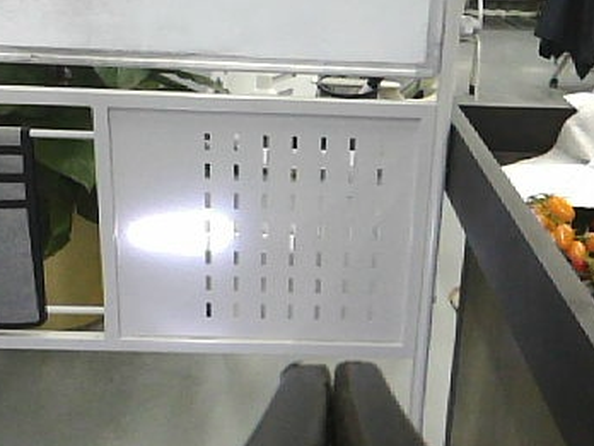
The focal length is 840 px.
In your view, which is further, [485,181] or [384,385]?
[485,181]

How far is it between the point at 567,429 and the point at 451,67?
55.7cm

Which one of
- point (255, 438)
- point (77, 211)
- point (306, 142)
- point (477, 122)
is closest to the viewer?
point (255, 438)

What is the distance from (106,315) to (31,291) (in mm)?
108

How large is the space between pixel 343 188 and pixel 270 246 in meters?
0.135

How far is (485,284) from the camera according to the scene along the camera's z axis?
1095mm

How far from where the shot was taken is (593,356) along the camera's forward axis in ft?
1.920

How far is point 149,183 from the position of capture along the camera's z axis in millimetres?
1160

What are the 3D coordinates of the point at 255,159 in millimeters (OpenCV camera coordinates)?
(-57, -85, 1144)

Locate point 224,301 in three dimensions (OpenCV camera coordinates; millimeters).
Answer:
(-105, 114, 1226)

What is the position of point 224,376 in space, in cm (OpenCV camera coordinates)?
(-16.5, 35.0, 192.7)

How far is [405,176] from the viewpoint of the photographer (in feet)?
3.767

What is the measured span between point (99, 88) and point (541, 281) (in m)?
0.727

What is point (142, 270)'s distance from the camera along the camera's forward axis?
47.73 inches

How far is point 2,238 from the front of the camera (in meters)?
1.173

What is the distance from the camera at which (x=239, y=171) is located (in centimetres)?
115.1

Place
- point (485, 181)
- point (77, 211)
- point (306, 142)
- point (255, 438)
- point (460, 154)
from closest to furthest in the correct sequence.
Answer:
point (255, 438) → point (485, 181) → point (460, 154) → point (306, 142) → point (77, 211)

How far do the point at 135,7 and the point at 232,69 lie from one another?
14.2 cm

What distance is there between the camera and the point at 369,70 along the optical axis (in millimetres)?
1090

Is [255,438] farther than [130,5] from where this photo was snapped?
No

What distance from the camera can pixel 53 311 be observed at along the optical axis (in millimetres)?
1239

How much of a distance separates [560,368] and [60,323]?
0.834m
